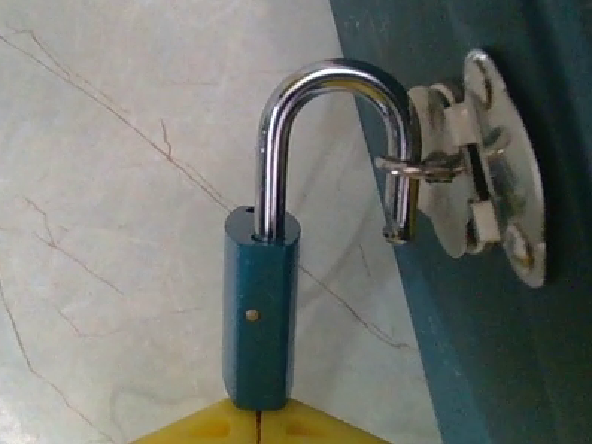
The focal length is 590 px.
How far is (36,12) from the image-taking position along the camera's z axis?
113mm

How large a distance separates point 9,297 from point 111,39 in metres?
0.056

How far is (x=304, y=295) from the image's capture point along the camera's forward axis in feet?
0.391

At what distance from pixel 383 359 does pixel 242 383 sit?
4.6 cm

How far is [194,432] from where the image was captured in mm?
79

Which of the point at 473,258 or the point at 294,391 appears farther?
the point at 294,391

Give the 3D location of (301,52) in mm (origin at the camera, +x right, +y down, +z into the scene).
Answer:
(1, -34, 118)

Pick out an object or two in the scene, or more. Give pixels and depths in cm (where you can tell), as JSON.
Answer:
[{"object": "hasp", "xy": [479, 172], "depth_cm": 6.0}, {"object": "padlock", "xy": [260, 313], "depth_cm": 8.2}, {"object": "polished steel shackle", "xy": [322, 90]}]

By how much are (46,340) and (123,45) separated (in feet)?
0.201

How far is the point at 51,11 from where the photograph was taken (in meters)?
0.113

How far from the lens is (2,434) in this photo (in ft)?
0.373

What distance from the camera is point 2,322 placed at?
11.3cm

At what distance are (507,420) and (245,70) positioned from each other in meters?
0.078

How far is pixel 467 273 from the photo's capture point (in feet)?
0.250

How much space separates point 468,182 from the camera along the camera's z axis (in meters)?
0.063

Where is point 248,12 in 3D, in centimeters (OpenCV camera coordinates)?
(-1.0, -4.2, 11.7)

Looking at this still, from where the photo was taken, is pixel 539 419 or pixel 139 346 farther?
pixel 139 346
